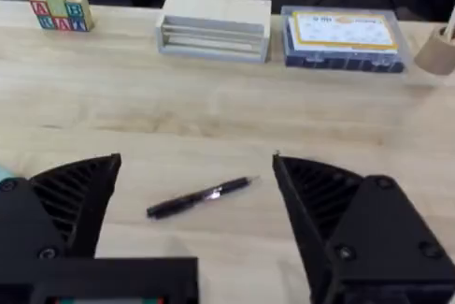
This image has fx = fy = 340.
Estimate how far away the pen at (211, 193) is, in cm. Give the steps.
Physical size ≈ 13.5 cm
Endpoints: (146, 215), (252, 180)
Size in pixels = √((252 - 146)² + (215 - 180)²) = 112 px
Distance from the camera = focal length × physical size / size in pixels = 340 × 13.5 / 112 = 41.0 cm
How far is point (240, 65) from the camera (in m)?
0.57
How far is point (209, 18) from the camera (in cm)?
56.5
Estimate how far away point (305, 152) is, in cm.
45.8
